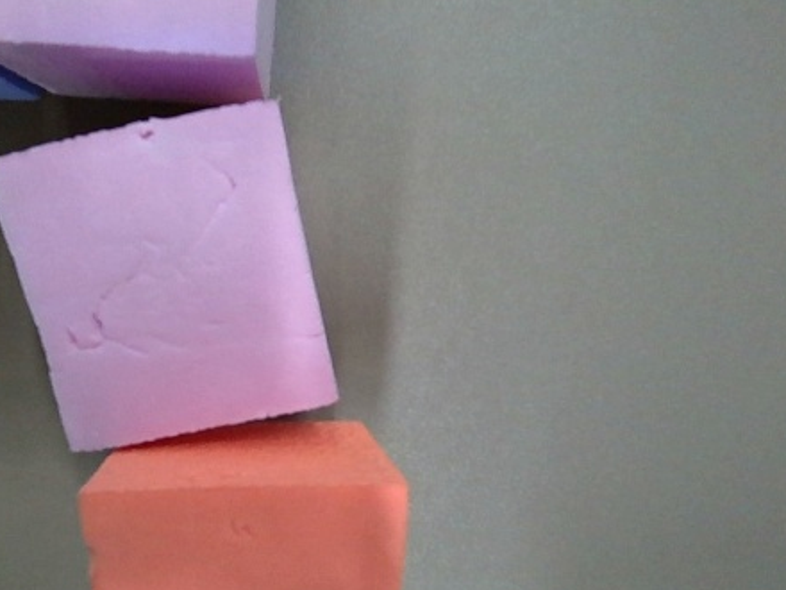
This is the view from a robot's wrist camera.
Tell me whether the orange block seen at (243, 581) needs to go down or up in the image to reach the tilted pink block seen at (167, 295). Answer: up
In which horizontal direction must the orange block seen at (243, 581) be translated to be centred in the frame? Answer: right
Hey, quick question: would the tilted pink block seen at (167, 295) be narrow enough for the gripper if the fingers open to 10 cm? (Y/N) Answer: Y
